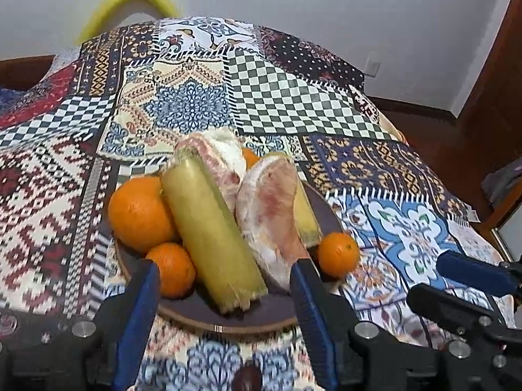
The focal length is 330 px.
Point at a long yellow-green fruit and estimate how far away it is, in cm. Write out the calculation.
Location: (224, 262)
Endpoints: (172, 158), (246, 309)
Apparent size = √((246 - 172)² + (309 - 158)²) = 168 px
Physical size ≈ 10.8 cm
Depth = focal length · physical size / apparent size = 330 · 10.8 / 168 = 21.2 cm
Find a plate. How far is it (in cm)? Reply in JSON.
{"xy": [272, 312], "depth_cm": 21.2}
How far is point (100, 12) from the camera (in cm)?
117.0
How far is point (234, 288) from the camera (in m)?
0.20
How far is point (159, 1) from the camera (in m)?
1.20
